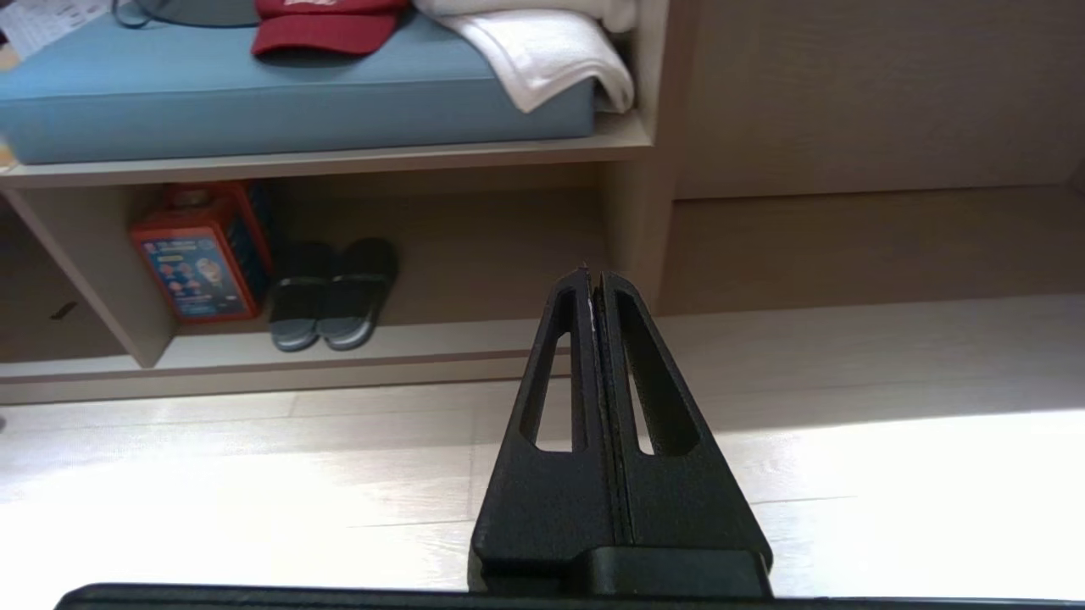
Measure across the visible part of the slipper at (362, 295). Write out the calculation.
Physical span ≈ 10.3 cm
Edges: (331, 283), (383, 304)
Span in the image = √((383 - 331)² + (304 - 283)²) = 56 px
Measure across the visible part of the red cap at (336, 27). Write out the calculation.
Physical span ≈ 15.9 cm
Edges: (259, 27), (394, 27)
Span in the image = 394 - 259 = 135 px
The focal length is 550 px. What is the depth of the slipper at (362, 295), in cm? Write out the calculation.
Depth = focal length × physical span / span in the image = 550 × 10.3 / 56 = 101.2 cm
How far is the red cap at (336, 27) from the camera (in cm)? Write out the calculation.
Depth = focal length × physical span / span in the image = 550 × 15.9 / 135 = 64.8 cm
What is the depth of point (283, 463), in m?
0.847
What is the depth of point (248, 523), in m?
0.776
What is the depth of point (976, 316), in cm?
104.1
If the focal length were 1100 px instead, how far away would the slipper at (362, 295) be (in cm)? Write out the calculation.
Depth = focal length × physical span / span in the image = 1100 × 10.3 / 56 = 202.3 cm
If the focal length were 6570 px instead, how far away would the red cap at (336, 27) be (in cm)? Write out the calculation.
Depth = focal length × physical span / span in the image = 6570 × 15.9 / 135 = 773.8 cm
